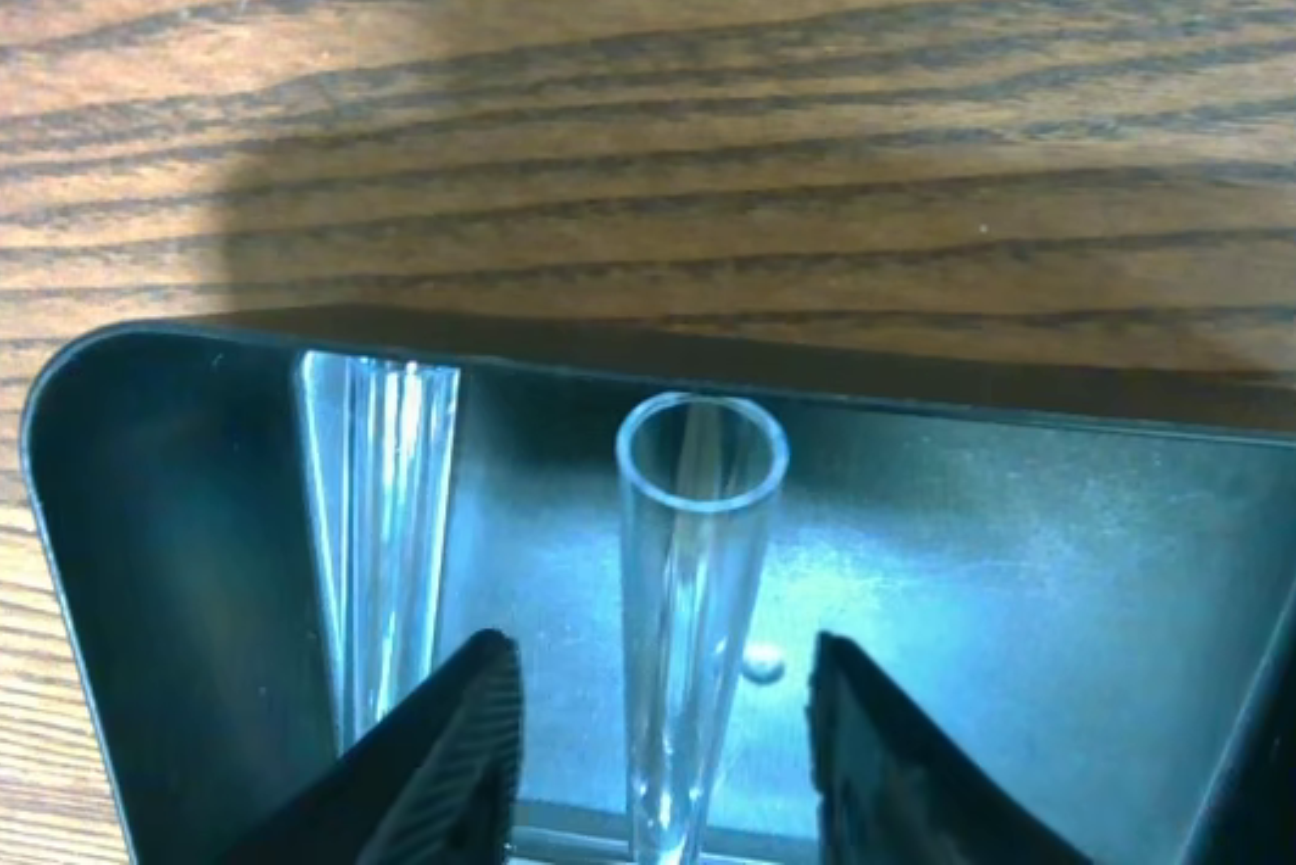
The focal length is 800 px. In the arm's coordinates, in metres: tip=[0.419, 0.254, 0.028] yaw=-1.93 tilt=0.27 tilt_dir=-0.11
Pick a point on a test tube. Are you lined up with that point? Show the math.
Test tube: pixel (702, 537)
Going straight down, the gripper lands at: (698, 537)
Offset right in the picture ~ 0.000 m
Offset up in the picture ~ 0.000 m
Picture right, in the arm's axes = (cos(yaw), sin(yaw)) = (cos(-1.93), sin(-1.93)) = (-0.352, -0.936)
Picture up, in the arm's axes = (-sin(yaw), cos(yaw)) = (0.936, -0.352)
Move = offset right * picture right + offset up * picture up = 0.000 * (-0.352, -0.936) + 0.000 * (0.936, -0.352) = (0.000, 0.000) m
Goal = tip + move = (0.419, 0.254) + (0.000, 0.000) = (0.419, 0.254) m
Distance to move = sqrt(0.000**2 + 0.000**2) = 0.000 m
Lined up (within 0.02 m)? 0.000 < 0.02, so yes
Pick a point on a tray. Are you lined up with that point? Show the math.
Tray: pixel (132, 549)
Going straight down, the gripper lands at: (698, 537)
Offset right in the picture ~ -0.076 m
Offset up in the picture ~ 0.011 m
Picture right, in the arm's axes = (cos(yaw), sin(yaw)) = (cos(-1.93), sin(-1.93)) = (-0.352, -0.936)
Picture up, in the arm's axes = (-sin(yaw), cos(yaw)) = (0.936, -0.352)
Move = offset right * picture right + offset up * picture up = -0.076 * (-0.352, -0.936) + 0.011 * (0.936, -0.352) = (0.037, 0.067) m
Goal = tip + move = (0.419, 0.254) + (0.037, 0.067) = (0.456, 0.321) m
Distance to move = sqrt(0.037**2 + 0.067**2) = 0.077 m
Lined up (within 0.02 m)? 0.077 >= 0.02, so no
